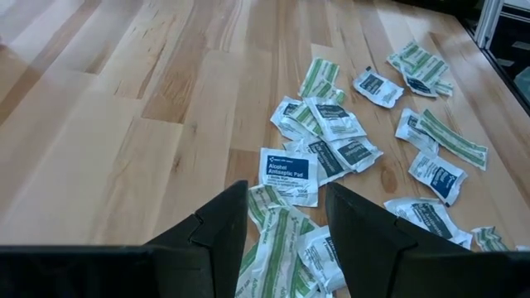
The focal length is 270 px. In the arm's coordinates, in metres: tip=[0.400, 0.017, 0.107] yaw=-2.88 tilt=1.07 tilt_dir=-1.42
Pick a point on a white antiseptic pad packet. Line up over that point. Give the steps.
White antiseptic pad packet: at (287, 168)
Going straight down, the gripper lands at: (255, 270)
Offset right in the picture ≈ 0.026 m
Offset up in the picture ≈ 0.086 m
Picture right, in the arm's axes = (cos(yaw), sin(yaw)) = (cos(-2.88), sin(-2.88)) = (-0.966, -0.259)
Picture up, in the arm's axes = (-sin(yaw), cos(yaw)) = (0.259, -0.966)
Move = offset right × picture right + offset up × picture up = 0.026 × (-0.966, -0.259) + 0.086 × (0.259, -0.966) = (-0.003, -0.090) m
Target = tip + move = (0.400, 0.017) + (-0.003, -0.090) = (0.397, -0.073) m
Length of the move = √((-0.003)² + (-0.090)²) = 0.090 m
Lined up to begin with (within 0.02 m)? 0.090 ≥ 0.02, so no
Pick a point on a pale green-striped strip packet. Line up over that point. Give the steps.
Pale green-striped strip packet: at (469, 151)
Going straight down, the gripper lands at: (255, 270)
Offset right in the picture ≈ 0.242 m
Offset up in the picture ≈ 0.139 m
Picture right, in the arm's axes = (cos(yaw), sin(yaw)) = (cos(-2.88), sin(-2.88)) = (-0.966, -0.259)
Picture up, in the arm's axes = (-sin(yaw), cos(yaw)) = (0.259, -0.966)
Move = offset right × picture right + offset up × picture up = 0.242 × (-0.966, -0.259) + 0.139 × (0.259, -0.966) = (-0.198, -0.197) m
Target = tip + move = (0.400, 0.017) + (-0.198, -0.197) = (0.202, -0.180) m
Length of the move = √((-0.198)² + (-0.197)²) = 0.279 m
Lined up to begin with (within 0.02 m)? 0.279 ≥ 0.02, so no
